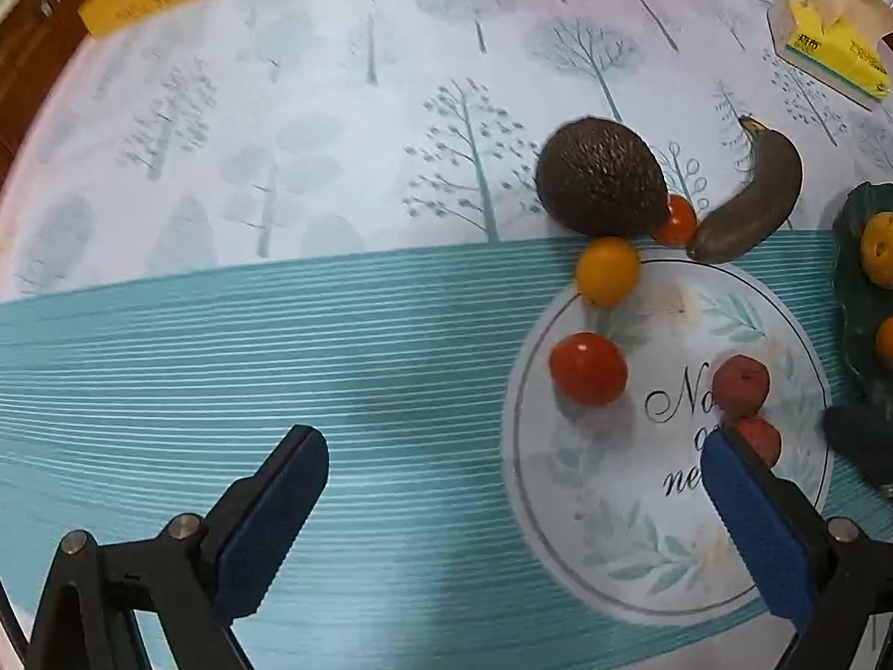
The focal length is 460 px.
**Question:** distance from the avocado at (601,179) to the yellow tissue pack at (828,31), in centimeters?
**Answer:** approximately 36.3 centimeters

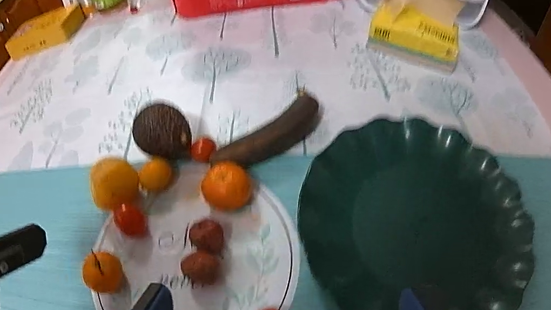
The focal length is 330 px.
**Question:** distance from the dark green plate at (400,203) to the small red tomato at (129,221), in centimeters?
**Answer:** approximately 25.7 centimeters

